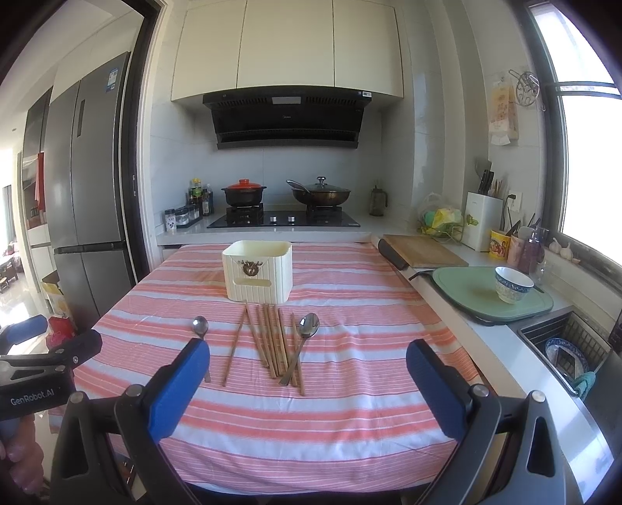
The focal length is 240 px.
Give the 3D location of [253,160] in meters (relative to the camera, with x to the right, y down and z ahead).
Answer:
(-0.346, -0.701, 1.416)

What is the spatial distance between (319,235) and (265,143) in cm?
75.8

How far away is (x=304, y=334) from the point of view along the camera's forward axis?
1.520 feet

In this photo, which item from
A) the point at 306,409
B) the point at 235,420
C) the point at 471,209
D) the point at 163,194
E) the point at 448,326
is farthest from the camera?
the point at 163,194

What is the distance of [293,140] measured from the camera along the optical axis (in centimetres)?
130.6

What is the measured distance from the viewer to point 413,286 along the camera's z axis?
2.093 feet

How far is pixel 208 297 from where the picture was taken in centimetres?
59.3

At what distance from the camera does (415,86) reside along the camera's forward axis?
0.838m

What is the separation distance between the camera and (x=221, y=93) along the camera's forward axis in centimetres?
92.0

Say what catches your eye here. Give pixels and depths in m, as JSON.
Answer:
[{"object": "cream holder", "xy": [257, 275], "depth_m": 0.550}]

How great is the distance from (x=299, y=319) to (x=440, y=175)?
103.9 cm

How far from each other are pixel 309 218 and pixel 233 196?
426mm

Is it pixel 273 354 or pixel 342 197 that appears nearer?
pixel 273 354

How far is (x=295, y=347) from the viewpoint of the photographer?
0.433 metres

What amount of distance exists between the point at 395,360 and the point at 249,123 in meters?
1.375

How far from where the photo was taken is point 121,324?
446mm

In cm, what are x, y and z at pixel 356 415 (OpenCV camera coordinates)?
(7.1, 20.9, 29.0)

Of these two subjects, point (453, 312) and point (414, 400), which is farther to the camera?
point (453, 312)
